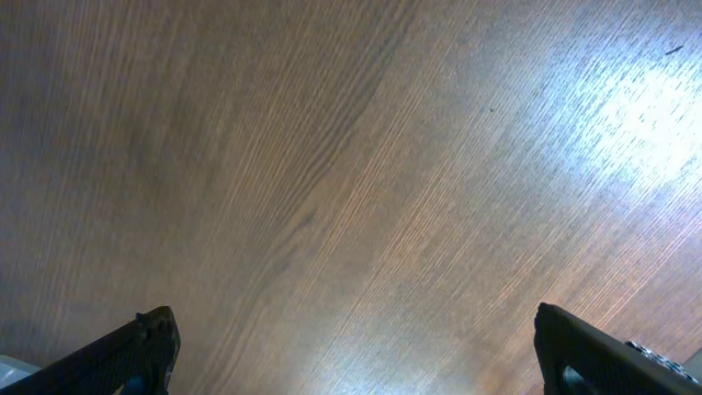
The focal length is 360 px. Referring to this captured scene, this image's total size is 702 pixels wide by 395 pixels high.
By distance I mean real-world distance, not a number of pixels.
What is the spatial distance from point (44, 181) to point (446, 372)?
1.338 ft

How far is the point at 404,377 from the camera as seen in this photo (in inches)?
14.06

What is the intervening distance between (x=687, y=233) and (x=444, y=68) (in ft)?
0.81

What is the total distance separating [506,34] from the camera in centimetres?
24.7

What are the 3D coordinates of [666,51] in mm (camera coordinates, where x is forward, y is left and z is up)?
(246, -222, 101)

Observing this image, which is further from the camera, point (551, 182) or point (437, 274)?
point (437, 274)

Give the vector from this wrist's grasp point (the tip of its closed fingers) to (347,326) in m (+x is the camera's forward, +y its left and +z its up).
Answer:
(0.243, 0.000, -0.089)

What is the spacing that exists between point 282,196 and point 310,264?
0.07 m

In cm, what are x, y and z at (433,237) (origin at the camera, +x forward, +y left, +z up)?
(30.2, -7.3, -3.5)

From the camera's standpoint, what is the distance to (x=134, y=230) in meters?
0.31

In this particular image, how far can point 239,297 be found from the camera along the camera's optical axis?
33.3 centimetres

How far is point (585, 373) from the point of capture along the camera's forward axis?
0.07 m

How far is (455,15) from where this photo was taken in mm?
244

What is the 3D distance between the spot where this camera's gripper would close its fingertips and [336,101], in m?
0.20

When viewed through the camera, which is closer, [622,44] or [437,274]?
[622,44]

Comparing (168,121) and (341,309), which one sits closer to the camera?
(168,121)

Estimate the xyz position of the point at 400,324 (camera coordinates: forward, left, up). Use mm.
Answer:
(334, -50, -121)

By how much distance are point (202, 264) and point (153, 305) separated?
7.3 cm

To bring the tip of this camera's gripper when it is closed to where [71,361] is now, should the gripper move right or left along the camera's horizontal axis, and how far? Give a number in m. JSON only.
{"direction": "left", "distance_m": 0.053}

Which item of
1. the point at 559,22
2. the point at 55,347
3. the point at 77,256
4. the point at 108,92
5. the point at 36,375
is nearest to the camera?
the point at 36,375

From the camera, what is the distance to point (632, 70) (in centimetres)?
25.1

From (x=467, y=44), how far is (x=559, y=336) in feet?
0.73

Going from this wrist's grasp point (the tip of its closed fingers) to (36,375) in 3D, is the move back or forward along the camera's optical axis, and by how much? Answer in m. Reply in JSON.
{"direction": "back", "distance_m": 0.031}

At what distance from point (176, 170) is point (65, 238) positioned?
13.2cm

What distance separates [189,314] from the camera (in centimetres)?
34.2

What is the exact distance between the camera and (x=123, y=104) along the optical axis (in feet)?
0.90

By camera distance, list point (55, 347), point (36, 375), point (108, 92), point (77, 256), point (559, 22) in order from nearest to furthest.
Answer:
point (36, 375) → point (559, 22) → point (108, 92) → point (77, 256) → point (55, 347)
